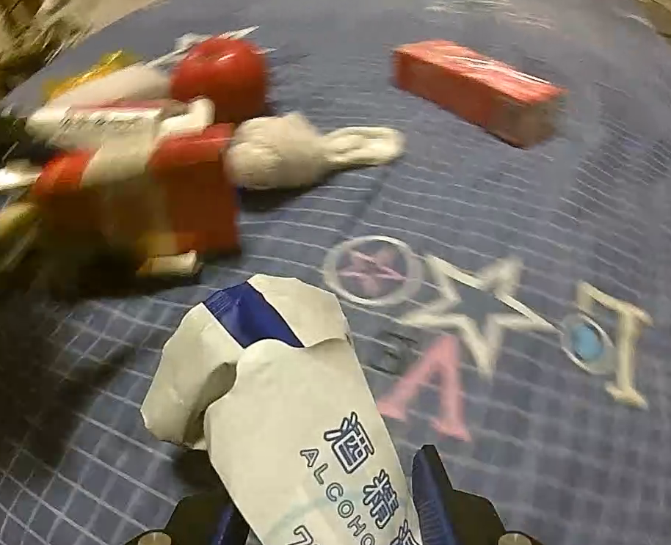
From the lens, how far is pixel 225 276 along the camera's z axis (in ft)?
0.782

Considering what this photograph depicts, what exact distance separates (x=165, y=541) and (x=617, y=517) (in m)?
0.173

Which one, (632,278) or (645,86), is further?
(645,86)

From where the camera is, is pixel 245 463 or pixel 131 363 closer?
pixel 245 463

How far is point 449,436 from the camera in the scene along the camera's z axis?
180 mm

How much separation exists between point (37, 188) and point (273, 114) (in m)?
0.218

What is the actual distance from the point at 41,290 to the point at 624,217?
39.3 centimetres

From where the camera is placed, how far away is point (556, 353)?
0.661ft

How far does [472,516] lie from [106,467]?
169 millimetres

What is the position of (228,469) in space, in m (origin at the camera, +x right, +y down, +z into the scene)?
(-0.026, 0.046, 0.098)

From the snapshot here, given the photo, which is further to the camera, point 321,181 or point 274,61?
point 274,61

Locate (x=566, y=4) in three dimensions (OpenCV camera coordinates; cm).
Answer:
(41.6, -52.0, 65.1)

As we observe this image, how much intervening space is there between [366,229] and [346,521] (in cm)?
18.3

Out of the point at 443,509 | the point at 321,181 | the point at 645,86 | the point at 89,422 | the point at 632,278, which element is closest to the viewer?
the point at 443,509

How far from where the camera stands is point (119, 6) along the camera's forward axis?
110.2 centimetres

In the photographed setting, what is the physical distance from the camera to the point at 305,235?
25.6 centimetres

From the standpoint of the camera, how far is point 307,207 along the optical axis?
0.272 m

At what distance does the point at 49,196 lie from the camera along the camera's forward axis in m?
0.183

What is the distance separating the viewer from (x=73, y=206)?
0.190 m

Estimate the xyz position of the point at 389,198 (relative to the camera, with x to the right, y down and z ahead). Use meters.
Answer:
(0.033, -0.046, 0.277)

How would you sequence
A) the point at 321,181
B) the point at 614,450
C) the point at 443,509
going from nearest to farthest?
the point at 443,509, the point at 614,450, the point at 321,181

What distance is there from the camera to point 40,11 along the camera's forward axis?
3.306ft

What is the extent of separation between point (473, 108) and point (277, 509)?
324mm
